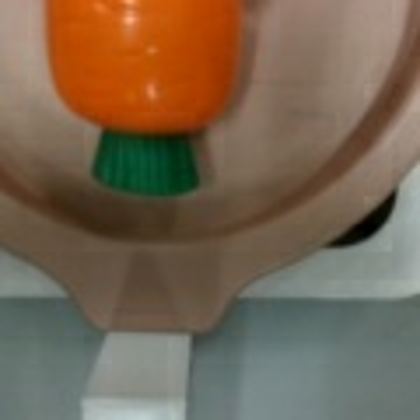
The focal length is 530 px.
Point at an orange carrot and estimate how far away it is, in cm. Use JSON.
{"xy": [145, 61], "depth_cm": 8.7}
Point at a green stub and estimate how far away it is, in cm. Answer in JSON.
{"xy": [145, 162], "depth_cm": 10.1}
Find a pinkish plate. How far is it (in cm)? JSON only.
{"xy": [306, 176], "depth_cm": 12.1}
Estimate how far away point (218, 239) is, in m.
0.12
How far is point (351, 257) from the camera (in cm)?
13.9
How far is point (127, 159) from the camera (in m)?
0.10
